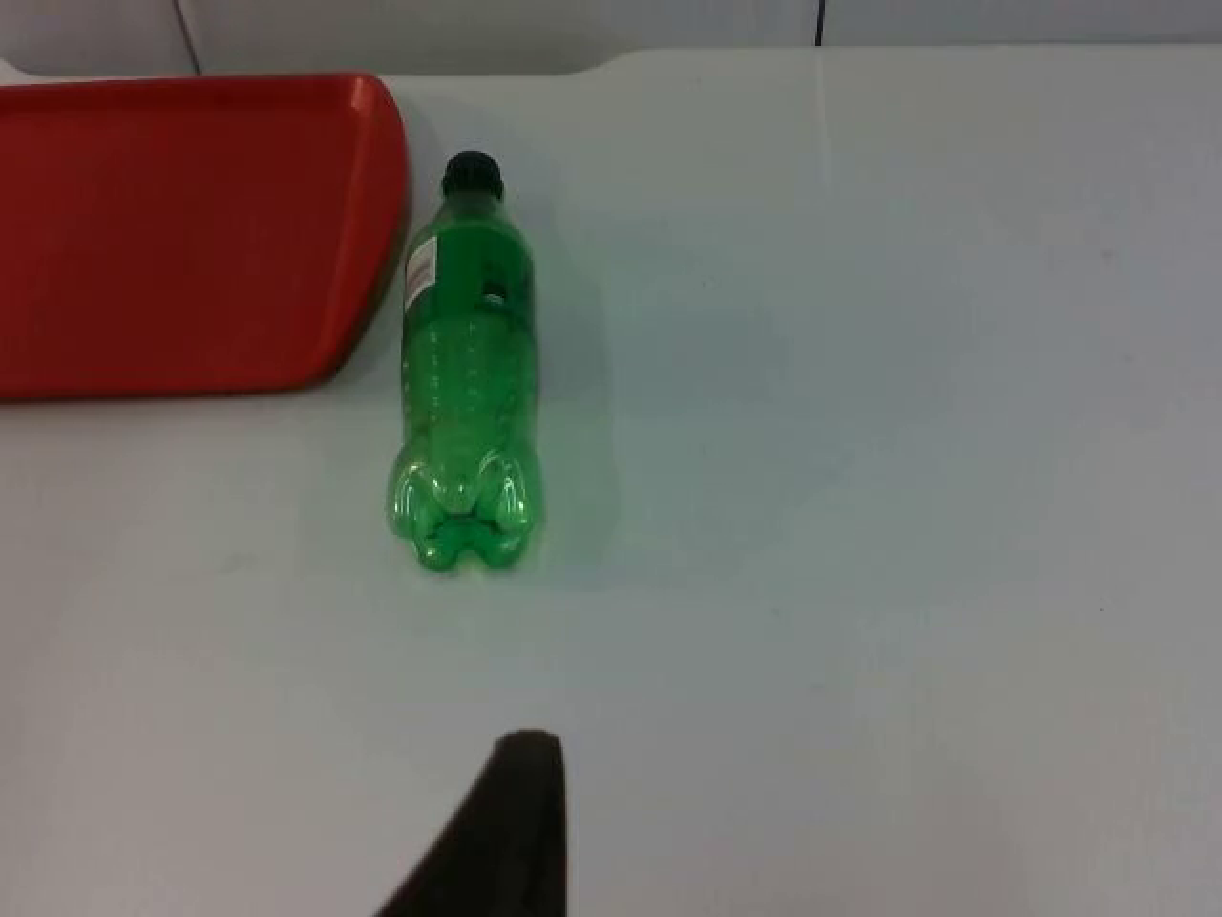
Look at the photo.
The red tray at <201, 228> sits 62 centimeters from the camera.
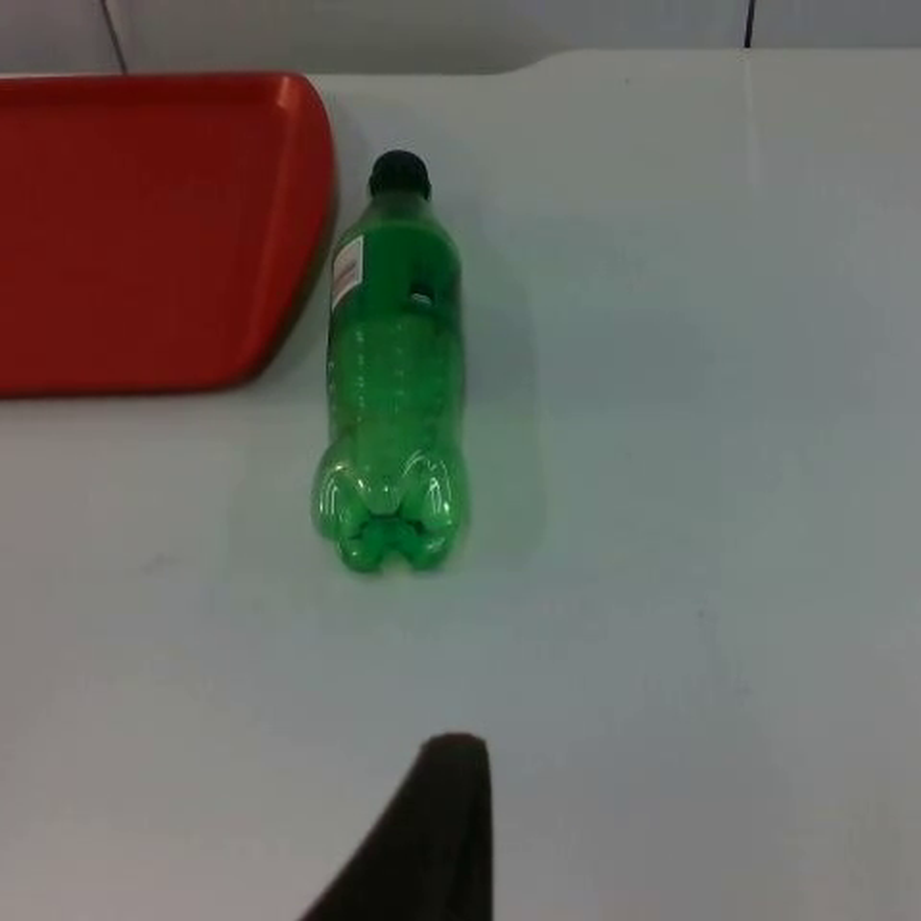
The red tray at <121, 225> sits 62 centimeters from the camera.
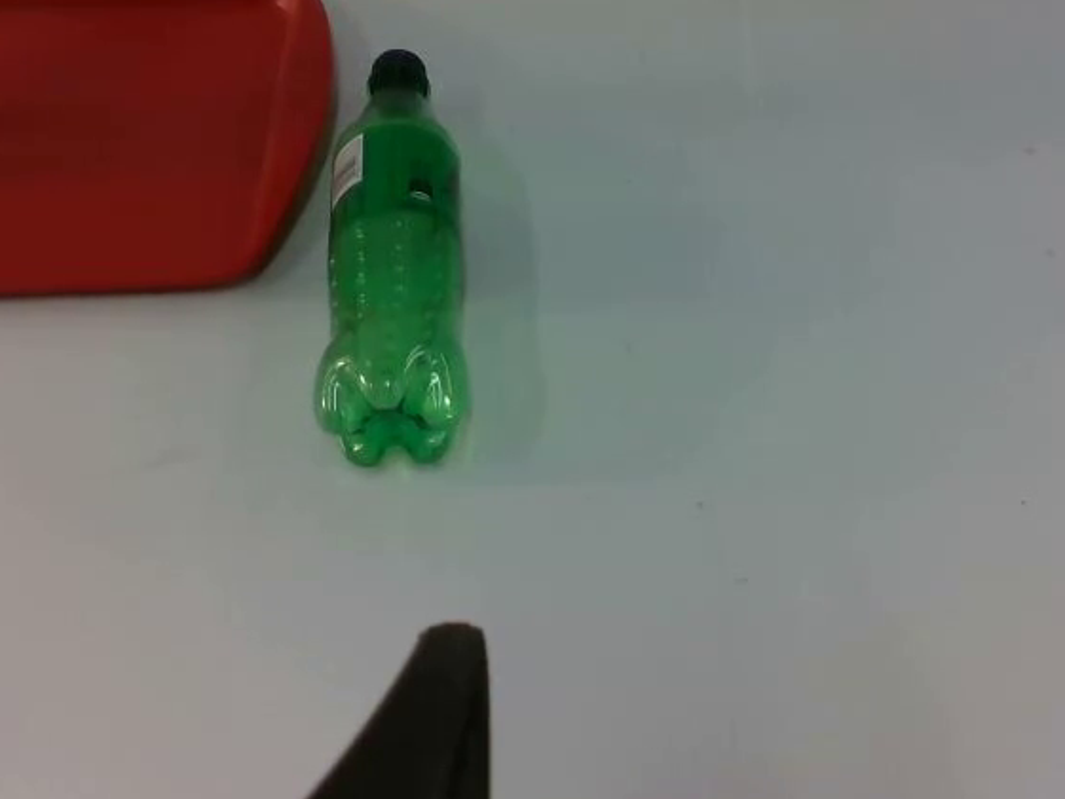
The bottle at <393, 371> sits 45 centimeters from the camera.
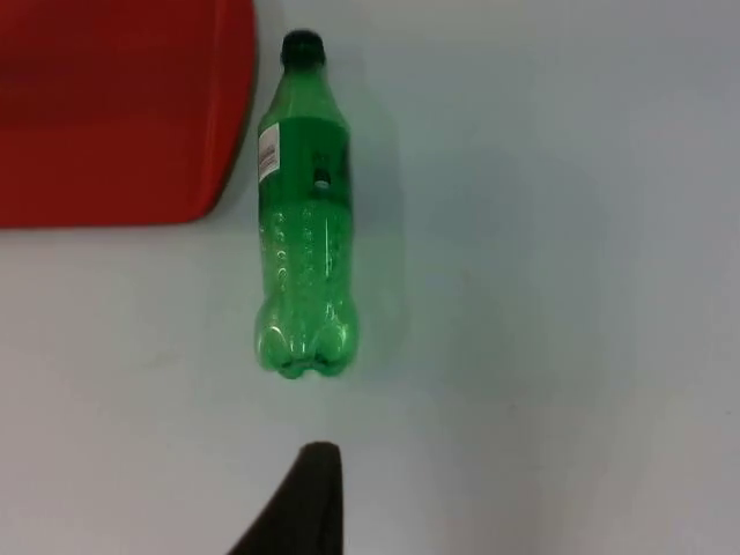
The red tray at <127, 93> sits 53 centimeters from the camera.
